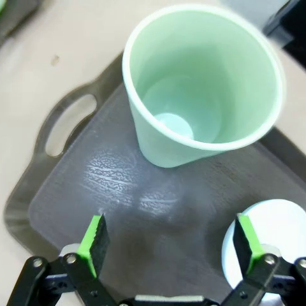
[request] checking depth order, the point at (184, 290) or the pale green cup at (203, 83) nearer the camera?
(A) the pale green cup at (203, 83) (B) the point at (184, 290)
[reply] A
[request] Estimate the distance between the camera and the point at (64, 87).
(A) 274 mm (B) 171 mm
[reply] A
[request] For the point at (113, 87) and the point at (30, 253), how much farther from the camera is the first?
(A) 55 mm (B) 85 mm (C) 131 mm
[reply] A
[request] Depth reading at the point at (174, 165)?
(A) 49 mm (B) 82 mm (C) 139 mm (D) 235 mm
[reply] D
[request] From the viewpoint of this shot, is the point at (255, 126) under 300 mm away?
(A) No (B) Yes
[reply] B
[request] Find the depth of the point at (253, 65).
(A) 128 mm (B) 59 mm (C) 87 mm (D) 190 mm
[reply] A
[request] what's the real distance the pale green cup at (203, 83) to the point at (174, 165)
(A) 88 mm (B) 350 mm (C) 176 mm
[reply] A
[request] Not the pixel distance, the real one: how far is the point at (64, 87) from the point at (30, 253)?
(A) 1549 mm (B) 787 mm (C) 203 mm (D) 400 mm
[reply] C
